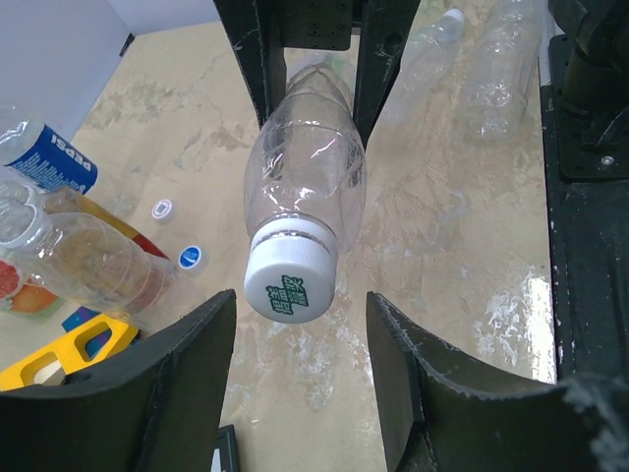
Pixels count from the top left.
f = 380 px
If you measured both the white cap at pixel 291,267 and the bottle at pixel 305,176, which would turn out narrower? The white cap.
Image-space vertical direction needed to move the bottle onto the white cap at pixel 291,267: up or down? Down.
